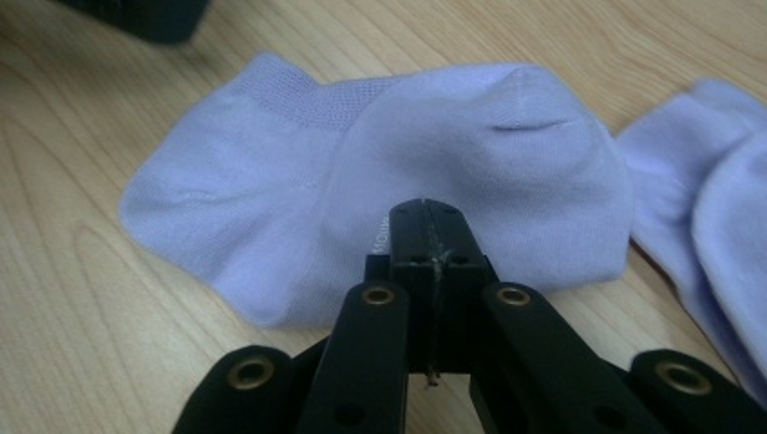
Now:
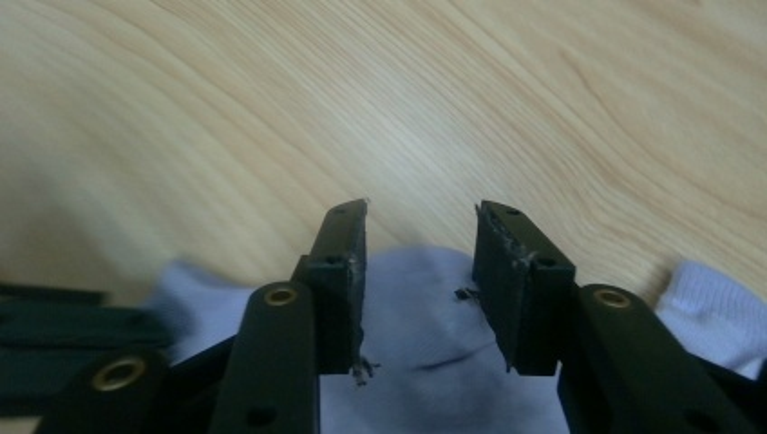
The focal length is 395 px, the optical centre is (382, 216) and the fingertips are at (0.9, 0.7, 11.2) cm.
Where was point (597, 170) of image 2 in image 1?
[622, 17]
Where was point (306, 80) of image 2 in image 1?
out of view
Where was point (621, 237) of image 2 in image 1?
[642, 69]
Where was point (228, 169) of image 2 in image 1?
out of view
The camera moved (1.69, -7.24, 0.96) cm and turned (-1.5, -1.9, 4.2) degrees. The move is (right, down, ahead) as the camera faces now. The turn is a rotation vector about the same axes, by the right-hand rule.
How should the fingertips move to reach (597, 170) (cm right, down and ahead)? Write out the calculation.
Same point in image 1: (622, 17)
Lens distortion: small
Without the rotation = (622, 17) rotated by (1.5, 1.9, -4.2) degrees = (628, -19)
Disparity in y = -19 − 170 = -189 px
Pixels from centre = -19 − 216 = -235 px
Depth = (focal length × move down − pixels from centre × move ahead) ÷ disparity = (395 × (-7.24) − (-235) × 0.96) ÷ (-189) = (-2859.8 − (-225.6)) ÷ (-189) = -2634.2 ÷ (-189) = 13.9 cm
Right of the camera = (x − centre x) × depth ÷ focal length = (597 − 382) × 13.9 ÷ 395 = 7.6 cm
Down from the camera = (y − centre y) × depth ÷ focal length = (170 − 216) × 13.9 ÷ 395 = -1.6 cm
Offset = (right, down, depth) − fingertips = (7.6, -1.6, 13.9) − (0.9, 0.7, 11.2) = (6.7, -2.3, 2.7) cm
Would closing now pinch that exact spot? no
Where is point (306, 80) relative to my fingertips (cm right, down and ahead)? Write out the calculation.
Same point in image 1: out of view, so can't triangulate
Estimated depth ≈ 15.4 cm
Right of the camera = (x − centre x) × depth ÷ focal length = (306 − 382) × 15.4 ÷ 395 = -3.0 cm
Down from the camera = (y − centre y) × depth ÷ focal length = (80 − 216) × 15.4 ÷ 395 = -5.3 cm
Offset = (right, down, depth) − fingertips = (-3.0, -5.3, 15.4) − (0.9, 0.7, 11.2) = (-3.9, -6.0, 4.2) cm
Would closing now pinch that exact spot? no
